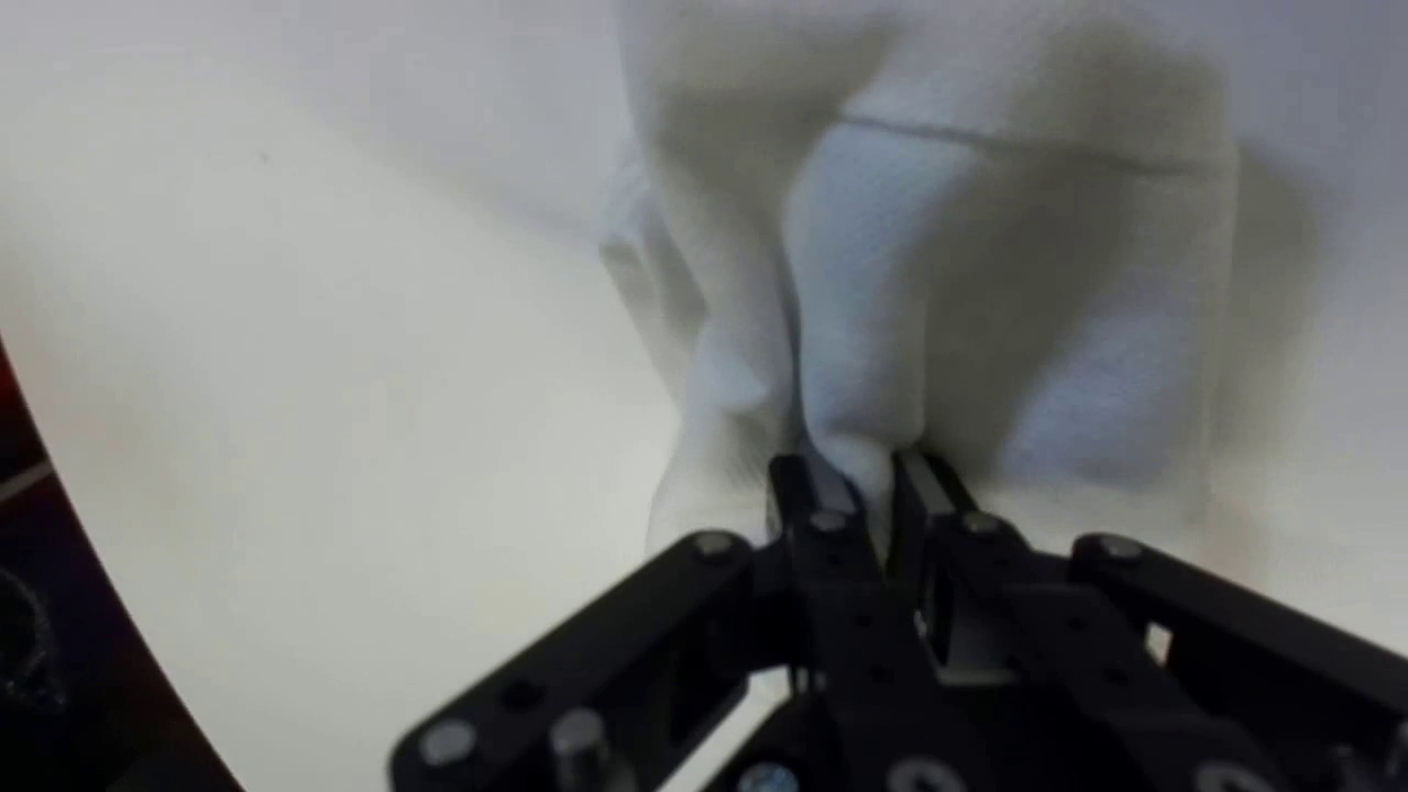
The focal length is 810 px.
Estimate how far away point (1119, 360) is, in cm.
16.1
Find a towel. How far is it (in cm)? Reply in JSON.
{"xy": [916, 240], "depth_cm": 15.1}
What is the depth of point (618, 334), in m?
0.190
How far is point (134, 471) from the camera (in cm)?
25.2
